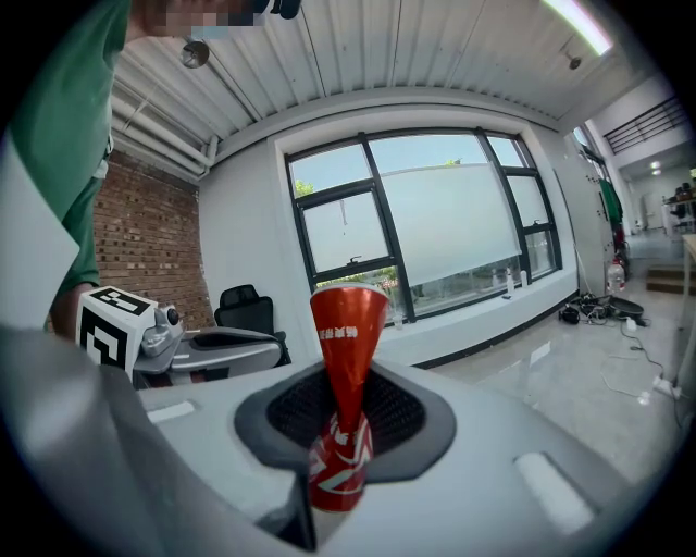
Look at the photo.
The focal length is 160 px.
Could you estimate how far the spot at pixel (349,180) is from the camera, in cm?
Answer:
Roughly 163.7 centimeters
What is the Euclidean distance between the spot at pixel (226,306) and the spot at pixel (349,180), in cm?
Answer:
Roughly 174.2 centimeters
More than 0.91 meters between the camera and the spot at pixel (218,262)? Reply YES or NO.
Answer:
YES
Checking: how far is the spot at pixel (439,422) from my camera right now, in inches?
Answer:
Roughly 2.0 inches
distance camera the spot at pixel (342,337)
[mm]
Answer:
Roughly 92 millimeters
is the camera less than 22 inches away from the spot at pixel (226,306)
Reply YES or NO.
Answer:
NO
